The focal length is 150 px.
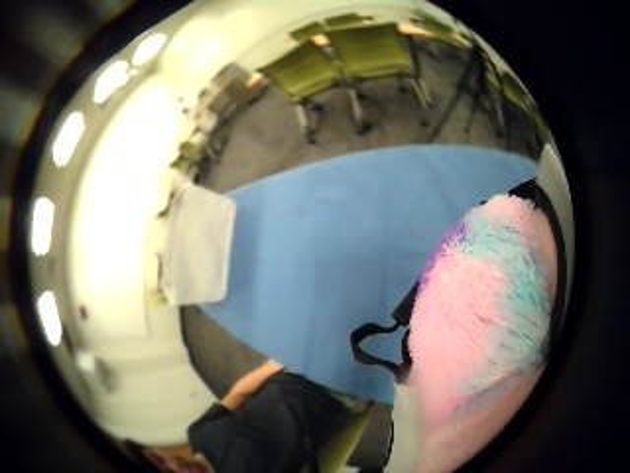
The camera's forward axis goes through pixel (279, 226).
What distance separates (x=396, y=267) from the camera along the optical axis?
18.7 centimetres

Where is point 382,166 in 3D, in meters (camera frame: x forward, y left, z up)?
(0.226, -0.182, 0.106)

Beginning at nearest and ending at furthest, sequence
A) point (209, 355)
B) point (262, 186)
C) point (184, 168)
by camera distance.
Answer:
point (262, 186), point (209, 355), point (184, 168)

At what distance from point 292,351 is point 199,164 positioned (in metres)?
3.533

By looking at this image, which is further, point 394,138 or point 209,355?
point 209,355

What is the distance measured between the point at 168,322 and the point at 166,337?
0.326 m

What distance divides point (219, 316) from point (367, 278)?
1.428 feet

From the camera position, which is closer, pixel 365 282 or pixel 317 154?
pixel 365 282

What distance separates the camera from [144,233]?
2.128 metres

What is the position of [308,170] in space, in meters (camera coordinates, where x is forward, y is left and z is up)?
(0.327, -0.063, 0.126)

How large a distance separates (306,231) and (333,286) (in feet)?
0.381

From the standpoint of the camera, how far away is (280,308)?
11.63 inches

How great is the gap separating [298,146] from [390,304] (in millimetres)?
1532

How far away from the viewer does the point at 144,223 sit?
7.019ft

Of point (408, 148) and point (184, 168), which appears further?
point (184, 168)

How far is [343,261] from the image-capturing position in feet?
0.790

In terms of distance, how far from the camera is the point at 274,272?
0.324 meters

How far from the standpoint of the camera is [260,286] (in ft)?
1.113

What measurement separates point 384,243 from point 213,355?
247.9cm

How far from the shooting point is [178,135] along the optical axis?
2.626m

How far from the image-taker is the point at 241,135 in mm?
2310

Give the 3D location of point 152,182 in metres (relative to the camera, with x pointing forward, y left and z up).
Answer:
(2.265, 2.402, 0.836)

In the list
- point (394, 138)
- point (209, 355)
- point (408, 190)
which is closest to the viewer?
point (408, 190)
